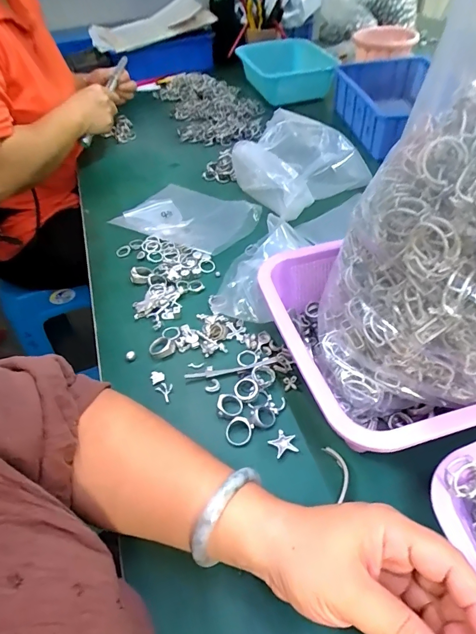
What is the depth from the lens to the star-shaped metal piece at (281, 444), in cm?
34.8
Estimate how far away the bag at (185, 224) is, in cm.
59.8
